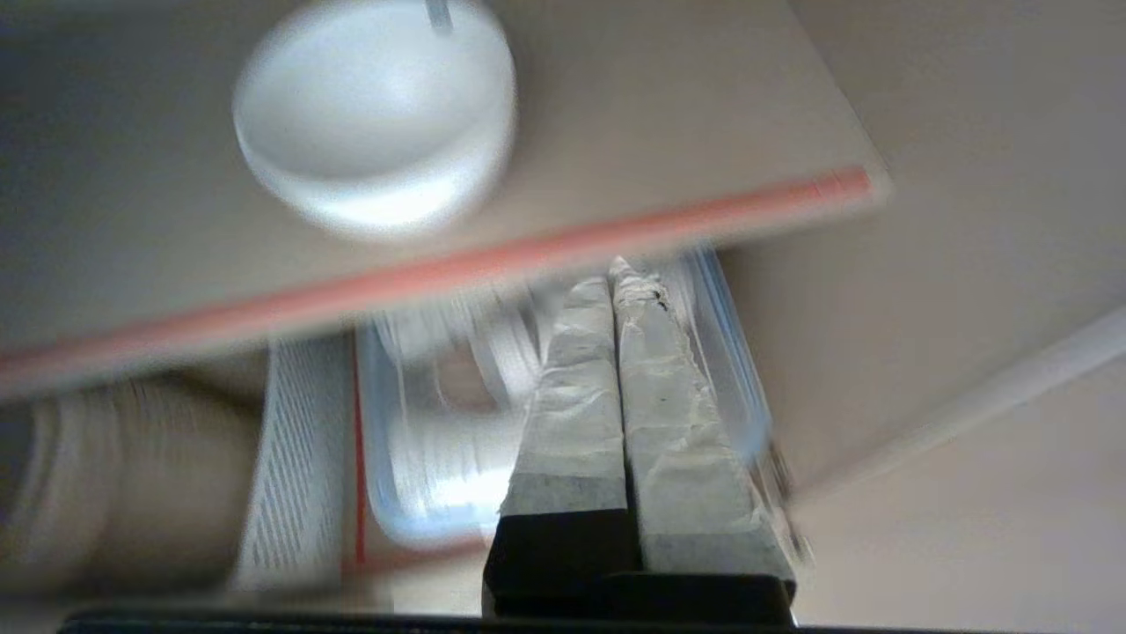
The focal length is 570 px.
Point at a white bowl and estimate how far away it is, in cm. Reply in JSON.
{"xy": [376, 93], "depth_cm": 29.3}
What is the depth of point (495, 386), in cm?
46.9
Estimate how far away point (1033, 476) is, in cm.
21.1
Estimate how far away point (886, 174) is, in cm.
24.8
